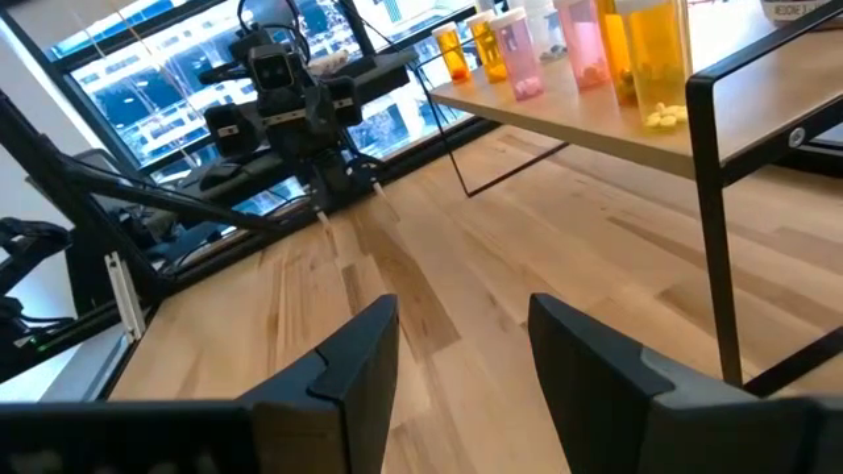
Q1. vertical offset of the white cap at 507,19 from the tool axis in the gripper frame?
(A) 9.6 centimeters up (B) 9.6 centimeters down
A1. (A) 9.6 centimeters up

Q2. I'm aiming for the white cap at 507,19: left or right from here?
(A) right (B) left
A2. (A) right

Q3. Estimate how much forward motion is left before the fingertips draw level with the white cap at 507,19.
(A) 25.1 centimeters (B) 12.2 centimeters (C) 5.9 centimeters (D) 51.5 centimeters
A3. (A) 25.1 centimeters

